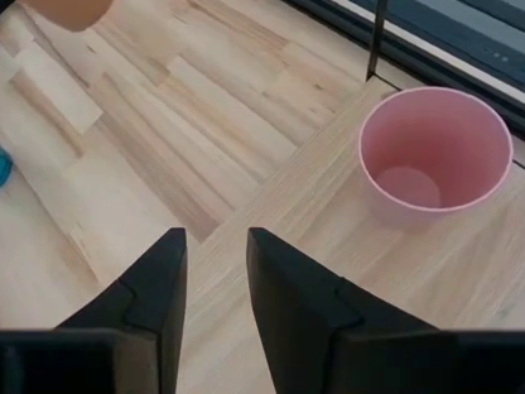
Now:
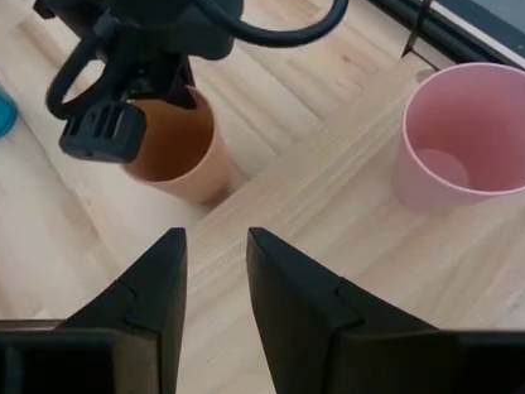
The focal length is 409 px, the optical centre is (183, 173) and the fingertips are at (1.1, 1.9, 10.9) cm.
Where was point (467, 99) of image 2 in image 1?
[420, 119]
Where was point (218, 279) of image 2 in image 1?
[216, 307]
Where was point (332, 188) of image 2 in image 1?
[313, 212]
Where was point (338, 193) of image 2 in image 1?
[319, 217]
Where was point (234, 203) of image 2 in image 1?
[223, 233]
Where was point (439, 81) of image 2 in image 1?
[390, 105]
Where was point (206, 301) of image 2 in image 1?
[205, 329]
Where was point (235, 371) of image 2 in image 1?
out of view
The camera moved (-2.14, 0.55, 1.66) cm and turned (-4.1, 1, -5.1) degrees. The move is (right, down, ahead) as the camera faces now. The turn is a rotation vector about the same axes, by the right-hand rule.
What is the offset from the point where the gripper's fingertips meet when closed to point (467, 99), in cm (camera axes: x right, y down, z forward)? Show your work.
Same point in image 1: (420, 119)
Lens distortion: small
With the camera's turn undone = (420, 119) rotated by (4.1, -1, 5.1) degrees = (418, 111)
Shift in x = 418 - 467 = -49 px
Pixels from centre = 418 - 183 = 235 px
Depth = (focal length * move right - pixels from centre * move ahead) / shift = (409 * (-2.14) - 235 * 1.66) / (-49) = (-875.26 - 390.1) / (-49) = -1265.36 / (-49) = 25.8 cm
Right of the camera ≈ 18.2 cm
Down from the camera ≈ -4.8 cm
Offset = (right, down, depth) - fingertips = (18.2, -4.8, 25.8) - (1.1, 1.9, 10.9) = (17.1, -6.7, 14.9) cm
If I closed now, would that point be between the fingertips? no
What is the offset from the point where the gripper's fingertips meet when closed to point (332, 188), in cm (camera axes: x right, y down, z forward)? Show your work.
Same point in image 1: (313, 212)
Lens distortion: small
With the camera's turn undone = (313, 212) rotated by (4.1, -1, 5.1) degrees = (302, 193)
Shift in x = 302 - 332 = -30 px
Pixels from centre = 302 - 183 = 119 px
Depth = (focal length * move right - pixels from centre * move ahead) / shift = (409 * (-2.14) - 119 * 1.66) / (-30) = (-875.26 - 197.54) / (-30) = -1072.8 / (-30) = 35.8 cm
Right of the camera = (x - centre x) * depth / focal length = (332 - 183) * 35.8 / 409 = 13.0 cm
Down from the camera = (y - centre y) * depth / focal length = (188 - 173) * 35.8 / 409 = 1.3 cm
Offset = (right, down, depth) - fingertips = (13.0, 1.3, 35.8) - (1.1, 1.9, 10.9) = (11.9, -0.6, 24.9) cm
If I closed now, would that point be between the fingertips? no
